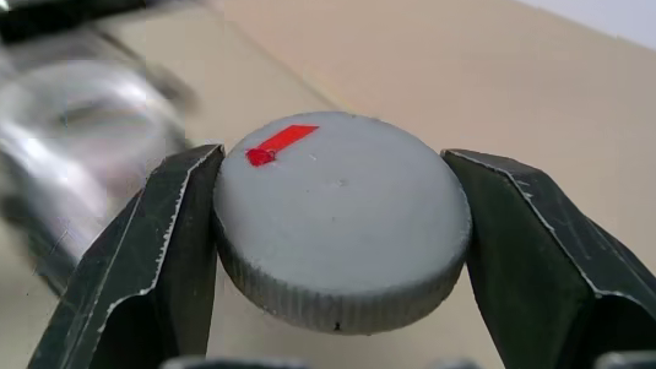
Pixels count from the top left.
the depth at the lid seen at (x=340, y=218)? roughly 8.3 centimetres
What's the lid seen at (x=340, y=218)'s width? roughly 4.5 centimetres
